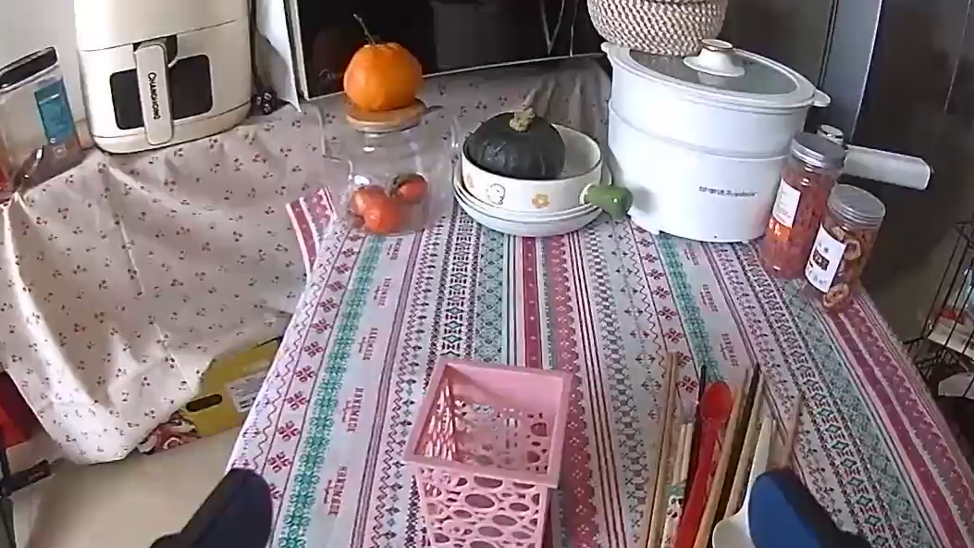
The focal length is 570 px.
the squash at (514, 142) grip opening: 99 mm
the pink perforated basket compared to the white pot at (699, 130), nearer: the pink perforated basket
